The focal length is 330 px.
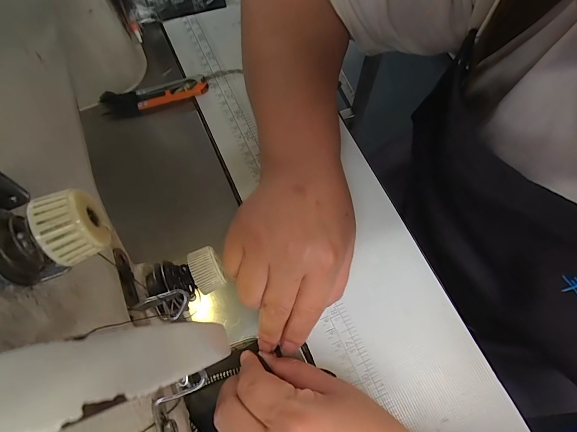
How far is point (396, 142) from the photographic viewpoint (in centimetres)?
50.0

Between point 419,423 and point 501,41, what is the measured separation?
0.27 meters

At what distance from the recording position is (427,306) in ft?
0.85

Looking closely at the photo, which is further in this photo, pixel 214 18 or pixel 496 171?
pixel 214 18

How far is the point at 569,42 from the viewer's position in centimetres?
18.2

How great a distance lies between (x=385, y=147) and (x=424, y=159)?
15.8cm

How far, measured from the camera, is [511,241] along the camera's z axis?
253mm

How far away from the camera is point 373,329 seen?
0.26m

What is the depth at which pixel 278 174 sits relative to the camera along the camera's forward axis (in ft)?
0.78

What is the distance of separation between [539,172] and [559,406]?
0.966 ft

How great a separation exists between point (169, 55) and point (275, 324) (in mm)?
293

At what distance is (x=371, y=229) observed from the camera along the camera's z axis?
0.899 ft

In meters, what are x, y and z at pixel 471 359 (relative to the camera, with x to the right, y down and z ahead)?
(0.138, 0.108, 0.250)

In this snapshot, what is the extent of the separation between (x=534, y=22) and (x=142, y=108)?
12.21 inches

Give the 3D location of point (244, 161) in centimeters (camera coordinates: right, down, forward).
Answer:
(-4.0, -5.0, 30.5)

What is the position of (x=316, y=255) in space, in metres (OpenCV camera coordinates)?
(0.017, 0.024, 0.204)

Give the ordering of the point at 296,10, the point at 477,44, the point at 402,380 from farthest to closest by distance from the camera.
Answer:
1. the point at 296,10
2. the point at 402,380
3. the point at 477,44

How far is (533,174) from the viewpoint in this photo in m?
0.24

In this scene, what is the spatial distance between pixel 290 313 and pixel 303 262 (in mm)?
40

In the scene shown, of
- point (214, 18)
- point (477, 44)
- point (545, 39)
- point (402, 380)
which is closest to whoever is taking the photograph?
point (545, 39)

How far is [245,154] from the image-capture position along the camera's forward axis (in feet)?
1.01

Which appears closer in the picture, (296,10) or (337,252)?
(337,252)
